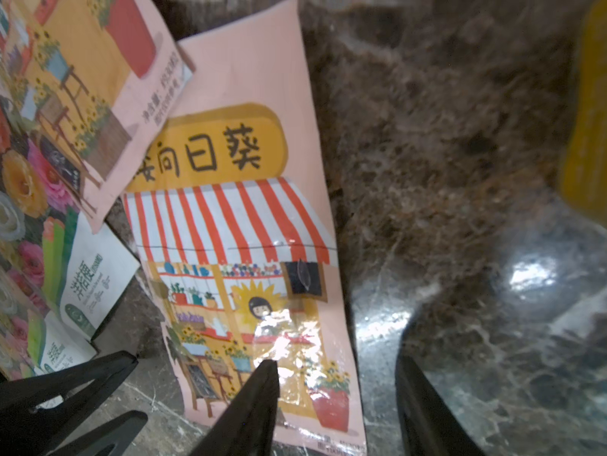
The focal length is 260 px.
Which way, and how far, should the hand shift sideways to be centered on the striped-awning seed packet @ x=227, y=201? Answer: left 42 millimeters
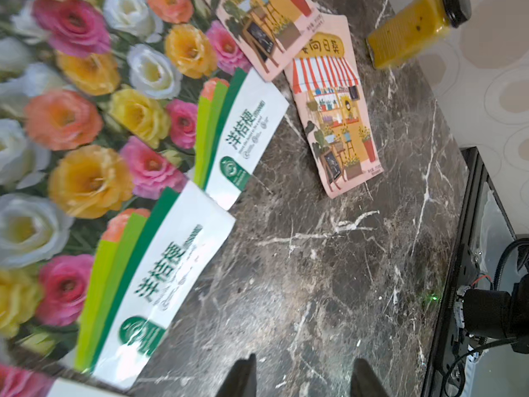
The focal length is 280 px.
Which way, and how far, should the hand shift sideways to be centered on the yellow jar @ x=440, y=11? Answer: right 148 millimeters
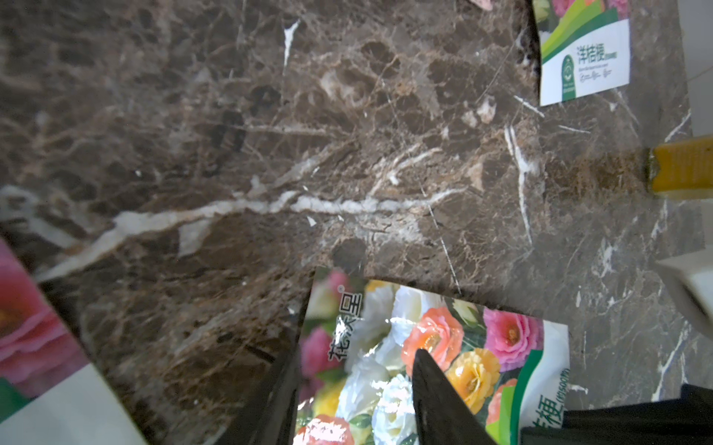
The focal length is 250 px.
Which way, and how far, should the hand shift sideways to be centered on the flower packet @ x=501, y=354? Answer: right 76 millimeters
